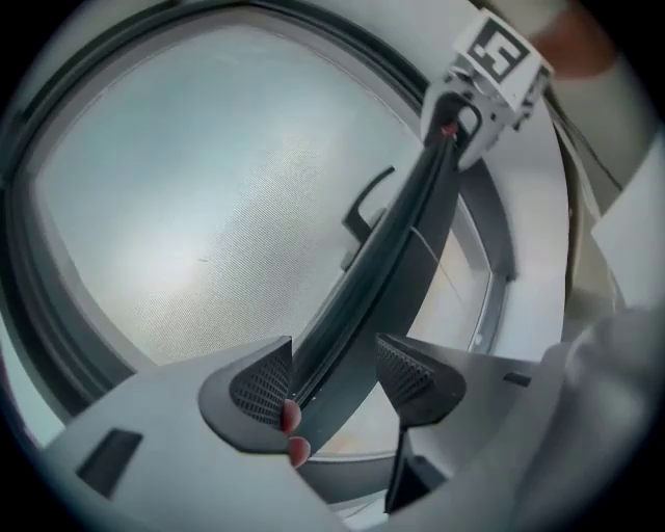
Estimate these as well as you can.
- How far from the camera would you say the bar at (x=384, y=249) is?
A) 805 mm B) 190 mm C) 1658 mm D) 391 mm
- B) 190 mm
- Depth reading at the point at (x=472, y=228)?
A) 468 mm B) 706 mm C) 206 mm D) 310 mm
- A) 468 mm
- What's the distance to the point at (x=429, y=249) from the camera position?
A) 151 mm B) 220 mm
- B) 220 mm
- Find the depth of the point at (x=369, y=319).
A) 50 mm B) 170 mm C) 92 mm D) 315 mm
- B) 170 mm
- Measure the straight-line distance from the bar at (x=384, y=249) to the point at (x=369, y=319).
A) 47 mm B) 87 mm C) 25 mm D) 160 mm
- B) 87 mm
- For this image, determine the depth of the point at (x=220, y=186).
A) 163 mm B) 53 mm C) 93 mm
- A) 163 mm
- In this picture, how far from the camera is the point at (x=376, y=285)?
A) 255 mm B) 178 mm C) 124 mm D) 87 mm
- B) 178 mm
